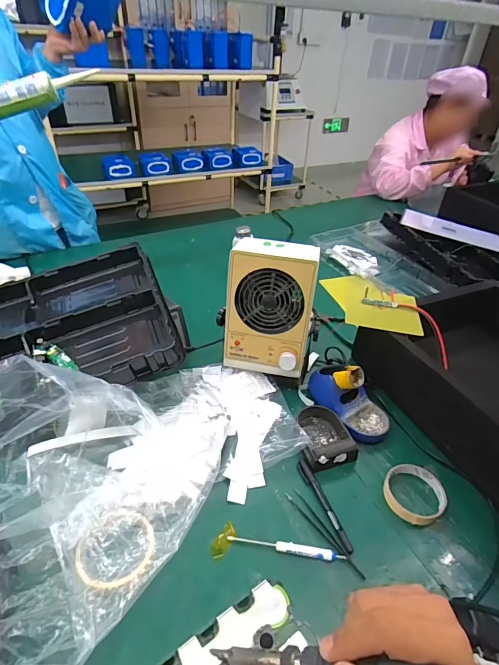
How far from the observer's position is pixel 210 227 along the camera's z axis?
1208 mm

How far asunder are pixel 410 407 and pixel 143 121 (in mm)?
2617

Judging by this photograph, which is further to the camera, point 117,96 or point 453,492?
point 117,96

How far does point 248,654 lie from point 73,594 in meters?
0.220

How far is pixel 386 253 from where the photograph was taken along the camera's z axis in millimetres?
1053

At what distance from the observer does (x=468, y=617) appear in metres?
0.309

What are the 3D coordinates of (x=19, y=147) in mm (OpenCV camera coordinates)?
(-561, -451, 915)

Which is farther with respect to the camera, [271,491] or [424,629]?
[271,491]

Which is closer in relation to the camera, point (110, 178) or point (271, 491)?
point (271, 491)

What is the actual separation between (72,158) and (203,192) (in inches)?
32.08

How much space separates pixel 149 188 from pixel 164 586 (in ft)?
8.602

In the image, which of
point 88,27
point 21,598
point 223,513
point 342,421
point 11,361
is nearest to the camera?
point 21,598

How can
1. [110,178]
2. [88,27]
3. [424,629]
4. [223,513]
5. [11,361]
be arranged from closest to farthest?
[424,629] < [11,361] < [223,513] < [88,27] < [110,178]

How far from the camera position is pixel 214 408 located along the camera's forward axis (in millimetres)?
622

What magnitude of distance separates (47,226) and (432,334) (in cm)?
102.9

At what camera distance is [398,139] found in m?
1.388

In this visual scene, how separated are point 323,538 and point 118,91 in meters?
2.772

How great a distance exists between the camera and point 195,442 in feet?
1.848

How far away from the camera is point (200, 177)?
1.940 m

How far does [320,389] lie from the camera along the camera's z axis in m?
0.641

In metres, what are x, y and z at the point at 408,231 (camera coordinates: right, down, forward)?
(0.436, -0.277, 1.026)

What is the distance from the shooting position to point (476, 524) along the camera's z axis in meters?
0.510

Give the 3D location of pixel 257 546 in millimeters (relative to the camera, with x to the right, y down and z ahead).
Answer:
(10, 270, 474)
